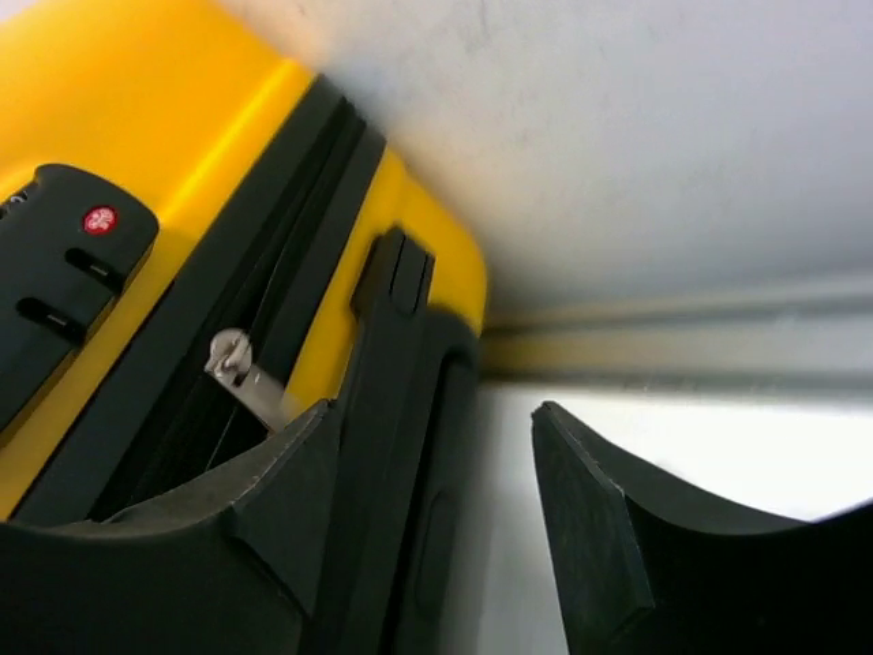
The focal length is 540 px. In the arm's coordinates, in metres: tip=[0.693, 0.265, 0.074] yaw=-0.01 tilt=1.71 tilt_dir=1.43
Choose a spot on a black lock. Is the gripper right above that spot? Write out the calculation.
Black lock: pixel (77, 253)
Where the gripper would land: (591, 519)
Gap right in the picture: about -0.028 m
Gap up in the picture: about 0.008 m
Picture right, in the arm's axes = (cos(yaw), sin(yaw)) = (cos(-0.01), sin(-0.01)) = (1.000, -0.010)
Picture up, in the arm's axes = (-sin(yaw), cos(yaw)) = (0.010, 1.000)
Move = gap right * picture right + gap up * picture up = -0.028 * (1.000, -0.010) + 0.008 * (0.010, 1.000) = (-0.028, 0.008) m
New position = tip + move = (0.693, 0.265) + (-0.028, 0.008) = (0.665, 0.273) m
Distance to move = sqrt((-0.028)^2 + 0.008^2) = 0.029 m
Lined up (within 0.02 m)? 0.029 >= 0.02, so no
